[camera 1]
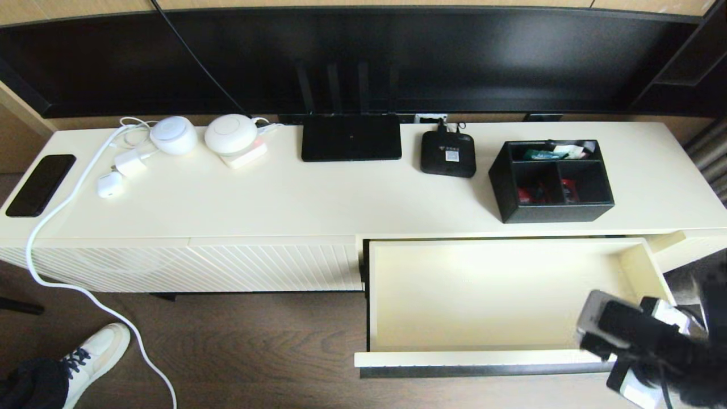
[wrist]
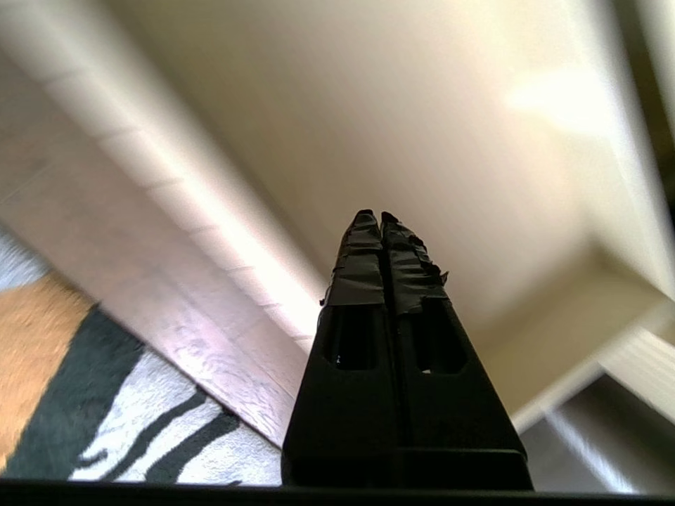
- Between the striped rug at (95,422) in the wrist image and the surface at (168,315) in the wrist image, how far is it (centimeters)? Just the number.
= 17.2
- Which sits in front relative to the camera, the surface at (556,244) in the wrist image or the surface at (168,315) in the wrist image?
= surface at (556,244) in the wrist image
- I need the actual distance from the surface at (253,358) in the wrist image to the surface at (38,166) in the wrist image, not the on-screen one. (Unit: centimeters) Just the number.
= 36.7
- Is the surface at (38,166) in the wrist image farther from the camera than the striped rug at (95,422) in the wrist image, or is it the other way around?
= striped rug at (95,422) in the wrist image
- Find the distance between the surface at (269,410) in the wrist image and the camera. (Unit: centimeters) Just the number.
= 70.4
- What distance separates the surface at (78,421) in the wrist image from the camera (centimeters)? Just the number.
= 58.7
